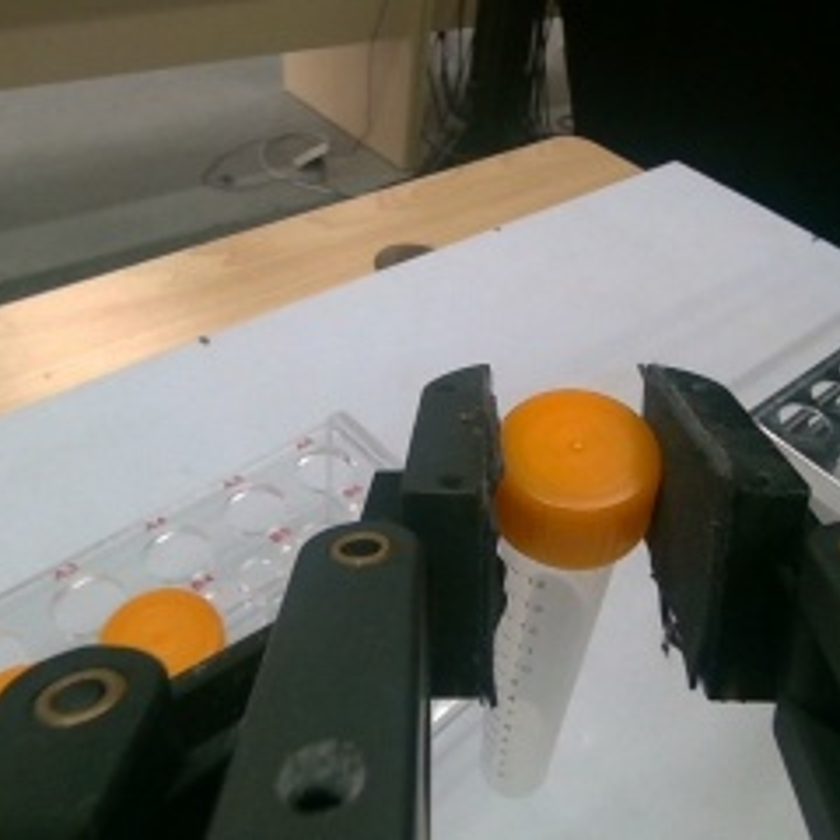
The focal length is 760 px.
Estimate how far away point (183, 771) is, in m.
0.062
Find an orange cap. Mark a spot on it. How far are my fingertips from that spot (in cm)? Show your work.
Where the fingertips would meet: pixel (557, 434), depth ≈ 11.2 cm
Orange cap: pixel (579, 481), depth ≈ 9.2 cm
Ahead = object depth - fingertip depth = 9.2 - 11.2 = -2.0 cm
Right of the fingertips ≈ 0.1 cm
Down from the fingertips ≈ 0.5 cm
Straight-line distance = √(ahead² + right² + down²) = √((-2.0)² + 0.1² + 0.5²) = 2.1 cm
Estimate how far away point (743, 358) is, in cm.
42.0
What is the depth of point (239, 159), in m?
1.913
